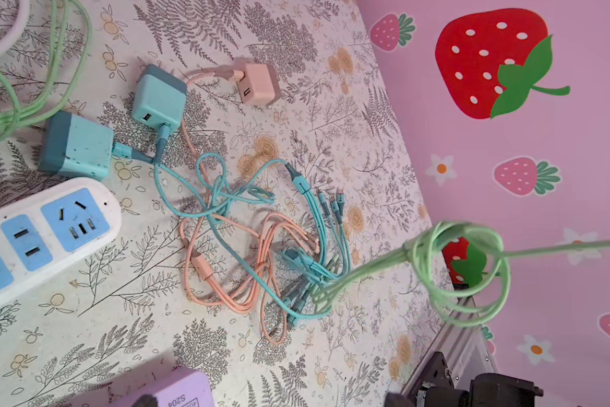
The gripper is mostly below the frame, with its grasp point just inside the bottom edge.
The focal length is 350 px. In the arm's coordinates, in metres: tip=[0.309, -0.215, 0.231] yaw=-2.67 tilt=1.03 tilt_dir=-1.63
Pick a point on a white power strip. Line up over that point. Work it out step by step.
White power strip: at (4, 256)
Spot straight below the gripper: (79, 371)
Gap right in the picture ≈ -0.062 m
Gap up in the picture ≈ 0.064 m
Picture right, in the arm's axes = (cos(yaw), sin(yaw)) = (cos(-2.67), sin(-2.67)) = (-0.891, -0.454)
Picture up, in the arm's axes = (-sin(yaw), cos(yaw)) = (0.454, -0.891)
Move = gap right × picture right + gap up × picture up = -0.062 × (-0.891, -0.454) + 0.064 × (0.454, -0.891) = (0.084, -0.029) m
New position = tip + move = (0.309, -0.215) + (0.084, -0.029) = (0.393, -0.244) m
Distance to move = √(0.084² + (-0.029)²) = 0.089 m
Already lined up (within 0.02 m)? 0.089 ≥ 0.02, so no
